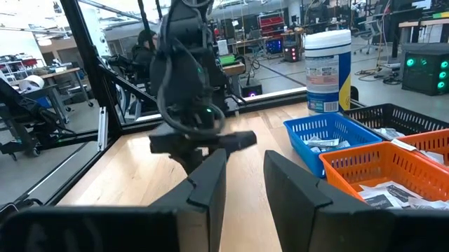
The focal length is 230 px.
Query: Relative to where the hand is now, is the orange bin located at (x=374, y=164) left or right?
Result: It's right for the orange bin located at (x=374, y=164).
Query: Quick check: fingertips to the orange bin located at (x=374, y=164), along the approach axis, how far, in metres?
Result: It's 0.223 metres.
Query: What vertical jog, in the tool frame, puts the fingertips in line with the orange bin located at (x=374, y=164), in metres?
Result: It's 0.128 metres down in the gripper's frame.
